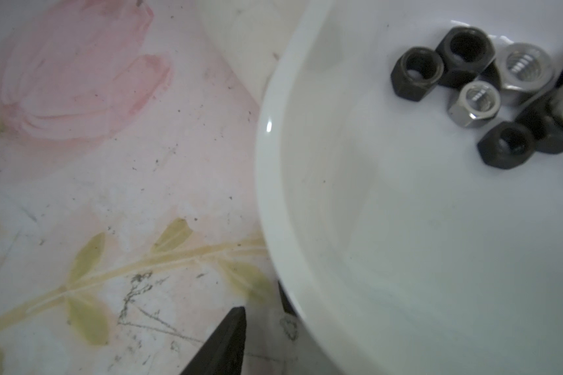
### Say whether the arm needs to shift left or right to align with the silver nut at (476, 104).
Looks like right.

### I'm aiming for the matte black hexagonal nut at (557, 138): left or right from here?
Right, that's it.

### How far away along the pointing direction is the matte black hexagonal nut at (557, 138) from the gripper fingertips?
Looks like 3.7 cm.

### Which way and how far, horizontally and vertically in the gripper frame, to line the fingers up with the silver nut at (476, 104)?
The gripper should go 8.7 cm right and 7.6 cm up.

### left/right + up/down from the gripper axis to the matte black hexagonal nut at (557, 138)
Move 11.5 cm right and 6.4 cm up.

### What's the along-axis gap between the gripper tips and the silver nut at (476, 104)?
5.5 cm forward.

